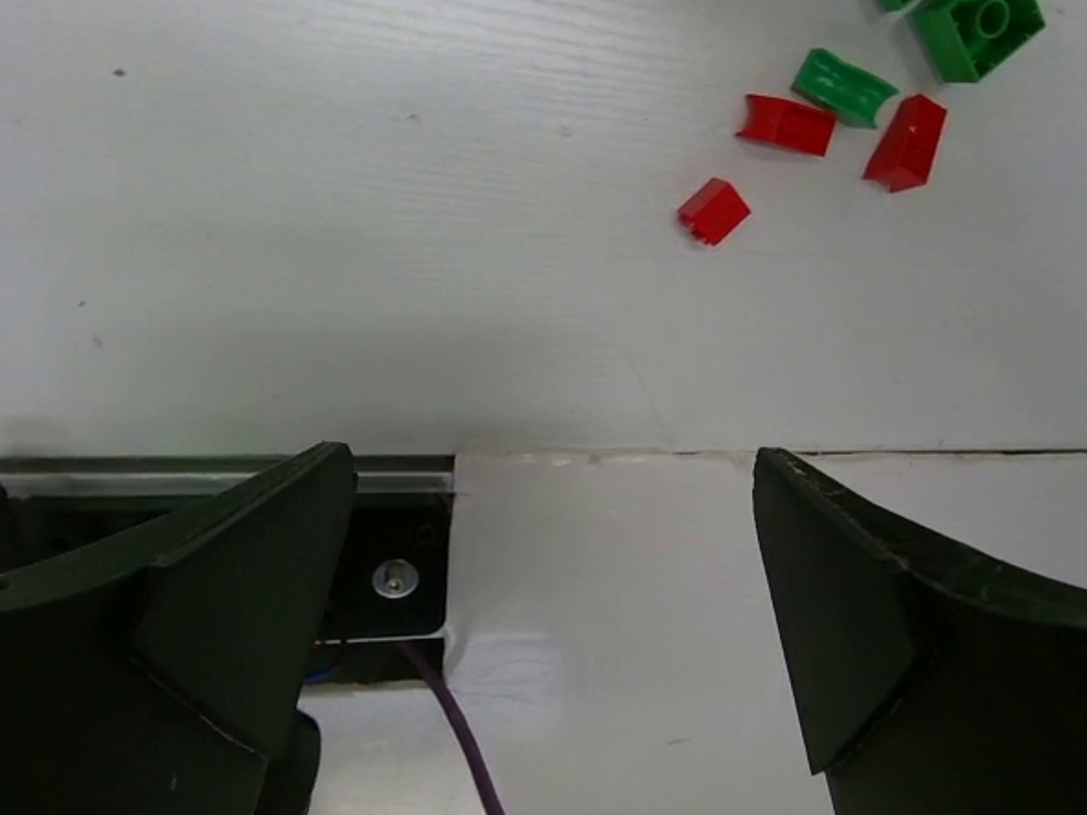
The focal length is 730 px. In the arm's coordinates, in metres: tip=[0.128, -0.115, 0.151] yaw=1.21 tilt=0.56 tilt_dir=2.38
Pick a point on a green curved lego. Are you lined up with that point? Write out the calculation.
Green curved lego: at (832, 83)
Going straight down, the gripper lands at: (476, 290)
Gap right in the image: about 0.134 m
Gap up in the image: about 0.074 m
Image right, in the arm's axes = (cos(yaw), sin(yaw)) = (cos(1.21), sin(1.21)) = (0.353, 0.936)
Image up, in the arm's axes = (-sin(yaw), cos(yaw)) = (-0.936, 0.353)
Move = gap right * image right + gap up * image up = 0.134 * (0.353, 0.936) + 0.074 * (-0.936, 0.353) = (-0.022, 0.152) m
New position = tip + move = (0.128, -0.115) + (-0.022, 0.152) = (0.106, 0.037) m
Length of the move = sqrt((-0.022)^2 + 0.152^2) = 0.154 m
Lined up (within 0.02 m)? 0.154 >= 0.02, so no
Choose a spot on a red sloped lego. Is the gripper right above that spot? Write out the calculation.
Red sloped lego: at (795, 126)
Going straight down, the gripper lands at: (476, 290)
Gap right in the image: about 0.119 m
Gap up in the image: about 0.060 m
Image right, in the arm's axes = (cos(yaw), sin(yaw)) = (cos(1.21), sin(1.21)) = (0.353, 0.936)
Image up, in the arm's axes = (-sin(yaw), cos(yaw)) = (-0.936, 0.353)
Move = gap right * image right + gap up * image up = 0.119 * (0.353, 0.936) + 0.060 * (-0.936, 0.353) = (-0.014, 0.133) m
New position = tip + move = (0.128, -0.115) + (-0.014, 0.133) = (0.114, 0.018) m
Length of the move = sqrt((-0.014)^2 + 0.133^2) = 0.134 m
Lined up (within 0.02 m)? 0.134 >= 0.02, so no
